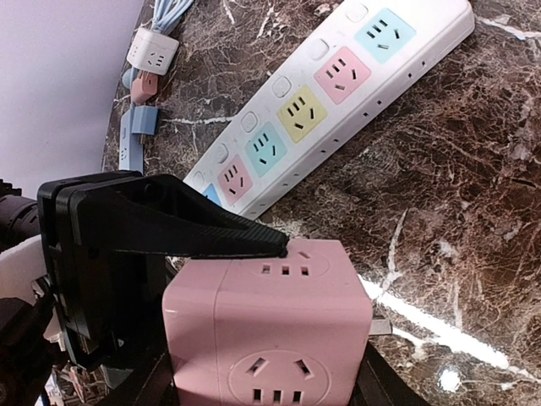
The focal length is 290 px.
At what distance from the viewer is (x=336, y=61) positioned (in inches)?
7.21

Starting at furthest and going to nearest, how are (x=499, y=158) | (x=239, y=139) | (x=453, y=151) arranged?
(x=239, y=139), (x=453, y=151), (x=499, y=158)

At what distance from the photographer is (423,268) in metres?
0.173

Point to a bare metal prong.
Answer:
(380,326)

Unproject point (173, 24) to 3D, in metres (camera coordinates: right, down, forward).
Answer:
(-0.141, -0.285, 0.385)

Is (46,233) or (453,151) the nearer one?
(46,233)

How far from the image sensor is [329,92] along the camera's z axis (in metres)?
0.188

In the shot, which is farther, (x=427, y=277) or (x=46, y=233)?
(x=427, y=277)

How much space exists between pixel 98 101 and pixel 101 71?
7.2 centimetres

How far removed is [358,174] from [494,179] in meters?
0.099

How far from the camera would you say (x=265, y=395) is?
0.076 meters

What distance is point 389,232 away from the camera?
7.50 inches

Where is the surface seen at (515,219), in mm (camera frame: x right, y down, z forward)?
(156, 10, 132)

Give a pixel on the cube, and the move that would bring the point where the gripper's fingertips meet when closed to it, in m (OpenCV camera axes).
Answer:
[270,321], offset (0.002, -0.021, -0.022)

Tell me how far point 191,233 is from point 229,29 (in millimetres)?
300

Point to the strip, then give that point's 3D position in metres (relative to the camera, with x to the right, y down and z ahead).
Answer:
[338,94], at (0.052, -0.074, 0.183)

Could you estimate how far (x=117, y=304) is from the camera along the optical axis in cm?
12.3

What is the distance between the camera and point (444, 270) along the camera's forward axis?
6.42 inches

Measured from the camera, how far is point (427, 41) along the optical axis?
14.0 cm
